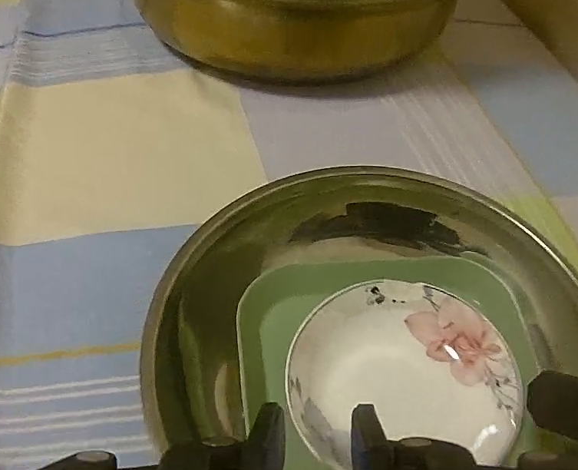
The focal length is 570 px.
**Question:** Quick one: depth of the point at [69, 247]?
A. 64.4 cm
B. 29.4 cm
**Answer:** B. 29.4 cm

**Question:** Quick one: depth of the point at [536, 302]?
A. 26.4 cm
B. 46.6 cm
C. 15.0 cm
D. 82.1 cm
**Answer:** A. 26.4 cm

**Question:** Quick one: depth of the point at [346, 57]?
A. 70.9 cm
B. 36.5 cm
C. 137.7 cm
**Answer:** B. 36.5 cm

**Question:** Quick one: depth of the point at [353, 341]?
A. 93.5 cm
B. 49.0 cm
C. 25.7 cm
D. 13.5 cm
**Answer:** C. 25.7 cm

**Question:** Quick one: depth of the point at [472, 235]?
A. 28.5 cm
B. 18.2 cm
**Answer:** A. 28.5 cm

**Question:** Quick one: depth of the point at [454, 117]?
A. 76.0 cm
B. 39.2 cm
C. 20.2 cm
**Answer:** B. 39.2 cm

